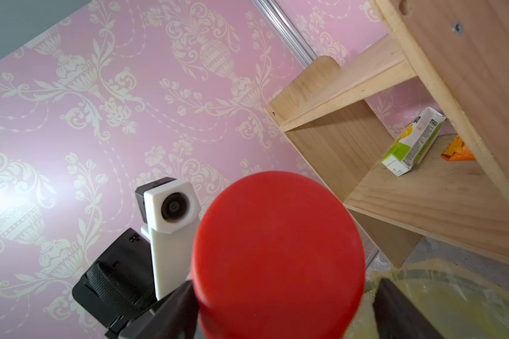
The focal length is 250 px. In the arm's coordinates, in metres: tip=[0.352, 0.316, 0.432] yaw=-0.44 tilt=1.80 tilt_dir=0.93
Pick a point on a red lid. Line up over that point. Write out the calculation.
Red lid: pixel (301, 314)
Where the gripper would land: (285, 294)
Gap right in the picture: about 0.007 m
Gap up in the picture: about -0.015 m
Picture right, in the arm's axes = (cos(yaw), sin(yaw)) = (cos(-0.44), sin(-0.44)) = (0.905, -0.426)
Picture up, in the arm's axes = (-sin(yaw), cos(yaw)) = (0.426, 0.905)
Move = gap right * picture right + gap up * picture up = 0.007 * (0.905, -0.426) + (-0.015) * (0.426, 0.905) = (0.000, -0.017) m
New position = tip + move = (0.352, 0.316) + (0.000, -0.017) = (0.352, 0.299) m
Distance to move = sqrt(0.000^2 + (-0.017)^2) = 0.017 m
Lined up before the move (within 0.02 m)? 0.017 < 0.02, so yes
